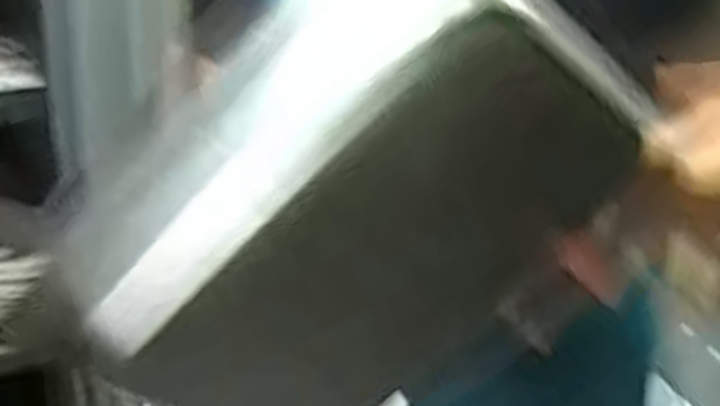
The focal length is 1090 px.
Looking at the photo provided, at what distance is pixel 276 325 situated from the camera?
0.556 metres

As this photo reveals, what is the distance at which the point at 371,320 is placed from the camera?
0.602 meters

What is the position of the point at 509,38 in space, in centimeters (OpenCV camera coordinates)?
(6.4, -7.1, 48.0)

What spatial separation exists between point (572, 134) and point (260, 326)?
0.188 metres

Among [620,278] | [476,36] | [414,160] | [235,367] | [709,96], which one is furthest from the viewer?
[709,96]

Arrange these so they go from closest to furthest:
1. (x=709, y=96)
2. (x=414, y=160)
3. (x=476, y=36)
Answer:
1. (x=476, y=36)
2. (x=414, y=160)
3. (x=709, y=96)

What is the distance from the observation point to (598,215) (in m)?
0.590

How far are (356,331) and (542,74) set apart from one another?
175 millimetres

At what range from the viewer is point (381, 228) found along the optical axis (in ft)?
1.779

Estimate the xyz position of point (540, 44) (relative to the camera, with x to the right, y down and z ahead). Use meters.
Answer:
(0.081, -0.071, 0.501)

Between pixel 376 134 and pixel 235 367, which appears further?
pixel 235 367

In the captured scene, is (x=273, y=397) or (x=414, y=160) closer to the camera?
(x=414, y=160)

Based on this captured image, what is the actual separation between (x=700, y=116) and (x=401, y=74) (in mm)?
356

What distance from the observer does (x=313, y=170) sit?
1.569 ft

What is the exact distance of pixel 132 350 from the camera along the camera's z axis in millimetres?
510

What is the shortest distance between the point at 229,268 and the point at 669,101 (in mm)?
375

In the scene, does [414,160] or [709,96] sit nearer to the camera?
[414,160]

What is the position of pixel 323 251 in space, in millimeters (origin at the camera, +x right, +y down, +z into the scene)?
(-18, 24, 530)

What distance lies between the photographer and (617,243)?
0.612 m

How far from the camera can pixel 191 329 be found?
1.705ft

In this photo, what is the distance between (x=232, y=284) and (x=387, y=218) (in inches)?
3.38

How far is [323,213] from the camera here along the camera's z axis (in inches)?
19.76
